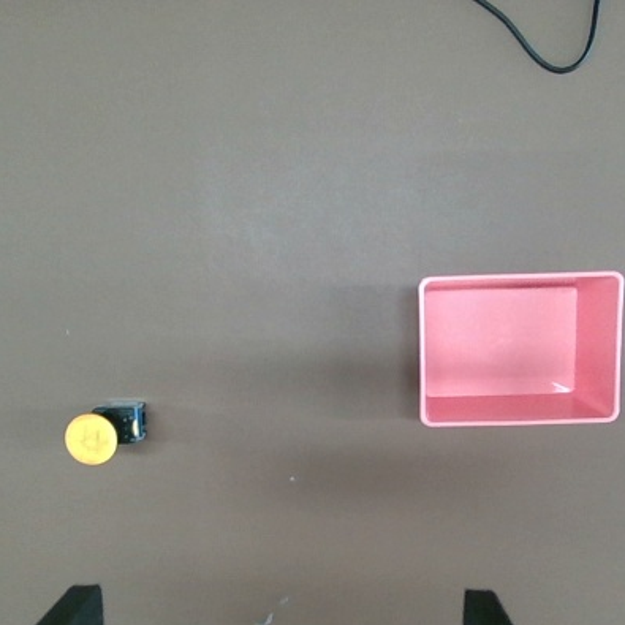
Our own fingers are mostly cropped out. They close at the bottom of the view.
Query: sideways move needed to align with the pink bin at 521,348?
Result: 6.8 in to the right
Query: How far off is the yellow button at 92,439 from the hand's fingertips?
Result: 13.2 in
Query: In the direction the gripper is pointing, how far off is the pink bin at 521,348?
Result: 13.8 in
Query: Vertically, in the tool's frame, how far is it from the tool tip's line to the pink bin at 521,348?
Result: 1.9 in up
